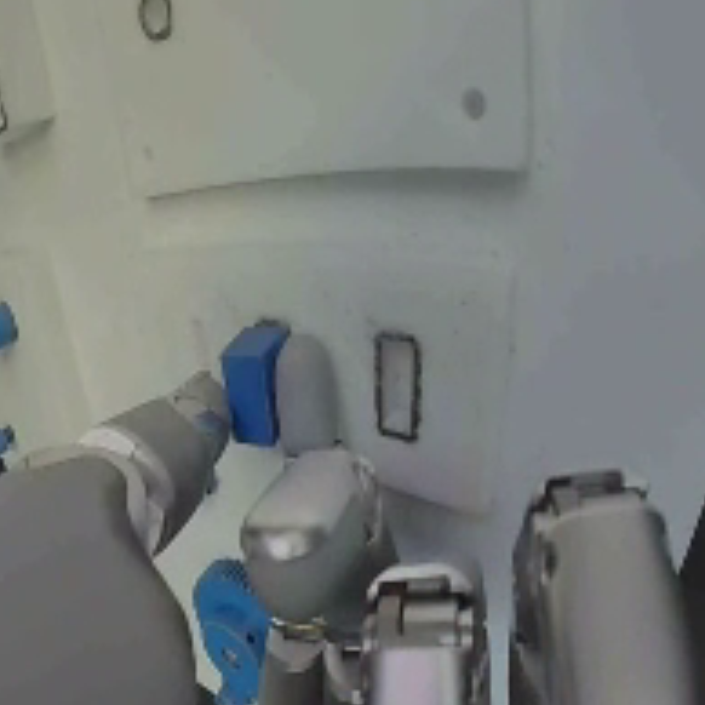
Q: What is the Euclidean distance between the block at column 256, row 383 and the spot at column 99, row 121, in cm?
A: about 8.9 cm
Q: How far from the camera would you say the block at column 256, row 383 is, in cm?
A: about 13.0 cm
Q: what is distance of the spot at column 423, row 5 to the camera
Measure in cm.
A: about 9.9 cm
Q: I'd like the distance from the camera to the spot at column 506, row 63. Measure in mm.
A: about 97 mm
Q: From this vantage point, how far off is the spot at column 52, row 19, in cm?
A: about 13.8 cm
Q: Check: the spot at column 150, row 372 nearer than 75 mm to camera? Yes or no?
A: no
